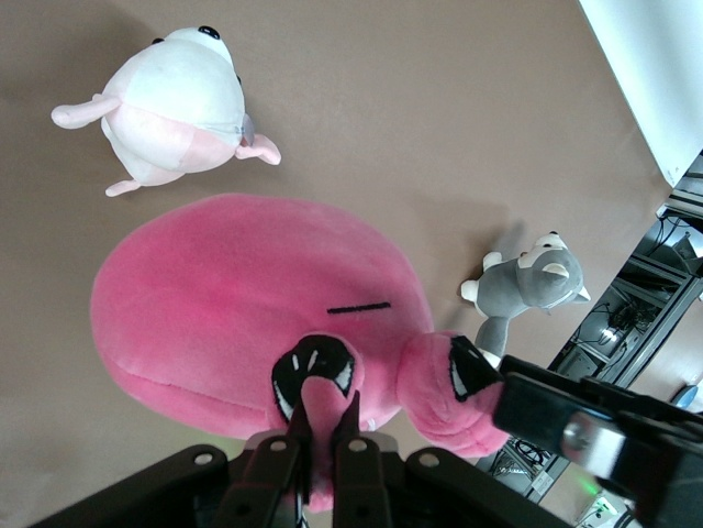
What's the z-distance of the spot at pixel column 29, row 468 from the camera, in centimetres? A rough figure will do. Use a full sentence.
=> Seen from the camera, the spot at pixel column 29, row 468 lies at a depth of 54 centimetres.
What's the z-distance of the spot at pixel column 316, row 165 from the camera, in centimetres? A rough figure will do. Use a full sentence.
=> Seen from the camera, the spot at pixel column 316, row 165 lies at a depth of 56 centimetres.
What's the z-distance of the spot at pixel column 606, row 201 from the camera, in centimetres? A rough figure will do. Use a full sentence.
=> Seen from the camera, the spot at pixel column 606, row 201 lies at a depth of 94 centimetres.
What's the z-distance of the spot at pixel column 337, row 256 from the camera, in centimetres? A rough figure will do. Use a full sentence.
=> Seen from the camera, the spot at pixel column 337, row 256 lies at a depth of 20 centimetres.
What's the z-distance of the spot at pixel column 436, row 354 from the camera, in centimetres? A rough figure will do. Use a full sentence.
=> Seen from the camera, the spot at pixel column 436, row 354 lies at a depth of 18 centimetres.
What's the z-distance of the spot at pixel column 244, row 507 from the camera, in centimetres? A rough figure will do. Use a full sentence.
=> Seen from the camera, the spot at pixel column 244, row 507 lies at a depth of 9 centimetres.
